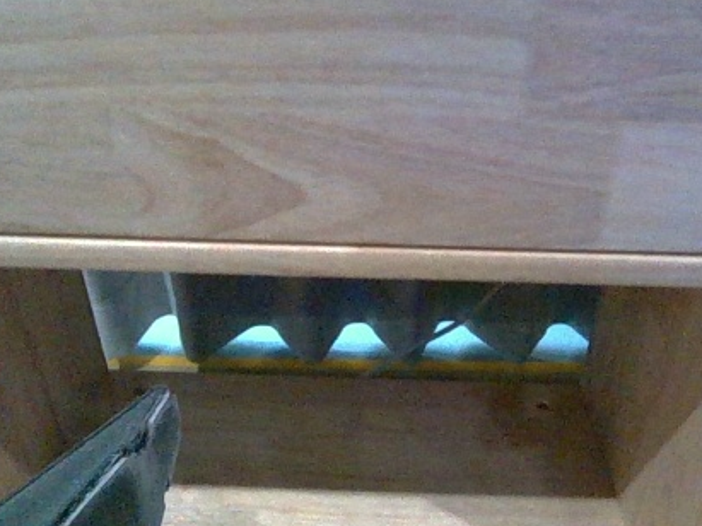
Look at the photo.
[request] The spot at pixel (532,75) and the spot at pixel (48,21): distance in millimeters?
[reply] around 224 millimetres
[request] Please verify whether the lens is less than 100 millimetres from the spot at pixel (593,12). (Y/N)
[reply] N
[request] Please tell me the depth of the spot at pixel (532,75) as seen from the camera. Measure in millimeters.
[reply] around 314 millimetres
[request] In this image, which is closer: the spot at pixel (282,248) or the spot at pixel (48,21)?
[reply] the spot at pixel (48,21)
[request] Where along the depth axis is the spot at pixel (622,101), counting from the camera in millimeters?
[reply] around 314 millimetres
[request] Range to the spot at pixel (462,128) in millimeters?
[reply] around 330 millimetres
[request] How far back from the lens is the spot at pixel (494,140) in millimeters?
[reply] around 332 millimetres
